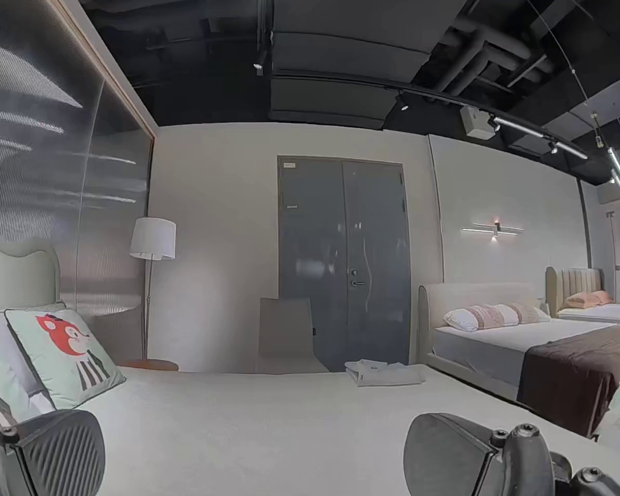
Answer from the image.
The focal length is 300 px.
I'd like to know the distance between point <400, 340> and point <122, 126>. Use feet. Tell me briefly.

About 11.6 feet.

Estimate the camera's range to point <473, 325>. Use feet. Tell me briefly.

It's 8.4 feet away.

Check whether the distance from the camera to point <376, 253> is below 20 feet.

yes

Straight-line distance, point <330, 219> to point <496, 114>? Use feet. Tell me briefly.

Best guess: 7.5 feet.

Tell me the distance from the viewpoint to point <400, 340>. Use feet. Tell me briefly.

10.1 feet, roughly.

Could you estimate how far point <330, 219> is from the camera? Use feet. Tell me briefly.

Estimated at 10.3 feet.

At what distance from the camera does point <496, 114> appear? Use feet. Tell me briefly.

Looks like 9.0 feet.

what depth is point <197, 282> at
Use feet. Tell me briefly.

Roughly 9.0 feet.

